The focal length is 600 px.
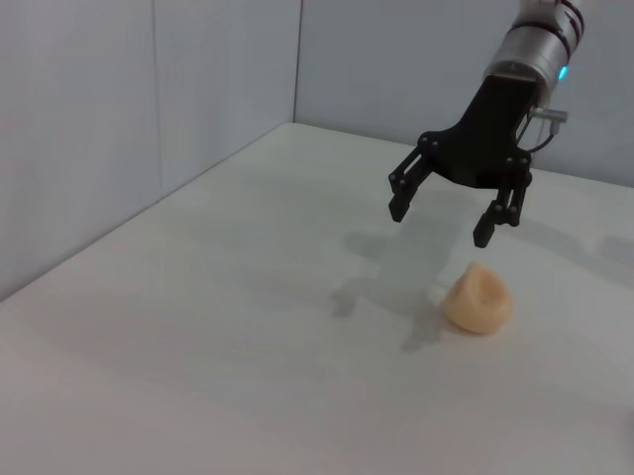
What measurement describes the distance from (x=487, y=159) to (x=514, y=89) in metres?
0.068

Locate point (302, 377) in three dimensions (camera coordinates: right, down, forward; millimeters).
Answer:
(-5, 97, 425)

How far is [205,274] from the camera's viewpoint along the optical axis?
0.534 meters

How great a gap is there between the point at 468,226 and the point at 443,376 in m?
0.273

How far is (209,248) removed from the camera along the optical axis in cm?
57.6

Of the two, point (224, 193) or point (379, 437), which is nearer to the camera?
point (379, 437)

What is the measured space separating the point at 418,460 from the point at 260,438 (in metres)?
0.097

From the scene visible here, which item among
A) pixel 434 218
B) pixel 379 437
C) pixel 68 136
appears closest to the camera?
pixel 379 437

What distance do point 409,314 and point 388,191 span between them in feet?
0.869

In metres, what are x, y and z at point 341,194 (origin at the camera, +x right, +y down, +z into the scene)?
(0.037, -0.055, 0.723)

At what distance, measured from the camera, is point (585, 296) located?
0.563 m

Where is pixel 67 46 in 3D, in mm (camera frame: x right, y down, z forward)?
(-190, -152, 477)

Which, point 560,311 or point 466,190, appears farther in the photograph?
point 466,190

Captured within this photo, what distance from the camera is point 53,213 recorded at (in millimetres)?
505

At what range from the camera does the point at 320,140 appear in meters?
0.899

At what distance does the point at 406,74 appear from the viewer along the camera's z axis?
2.902ft

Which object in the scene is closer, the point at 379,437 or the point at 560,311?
the point at 379,437

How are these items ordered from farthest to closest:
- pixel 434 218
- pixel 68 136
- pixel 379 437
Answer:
pixel 434 218, pixel 68 136, pixel 379 437

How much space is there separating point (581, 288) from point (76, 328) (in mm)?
446

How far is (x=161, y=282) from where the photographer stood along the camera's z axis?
20.31 inches

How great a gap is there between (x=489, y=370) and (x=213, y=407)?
20.6 centimetres

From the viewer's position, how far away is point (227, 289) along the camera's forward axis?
0.516 meters

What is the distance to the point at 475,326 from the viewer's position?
483mm
